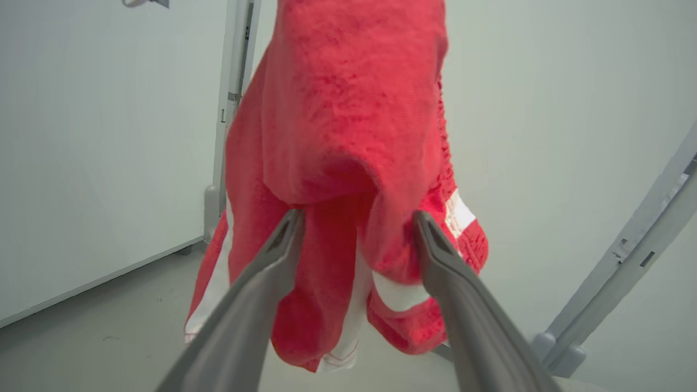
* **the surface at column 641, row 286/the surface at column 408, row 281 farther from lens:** The surface at column 641, row 286
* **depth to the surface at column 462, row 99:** 55.2 cm
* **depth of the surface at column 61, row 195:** 44.8 cm
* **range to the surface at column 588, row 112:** 47.2 cm
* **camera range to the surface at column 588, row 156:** 49.0 cm
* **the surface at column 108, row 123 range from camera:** 46.8 cm
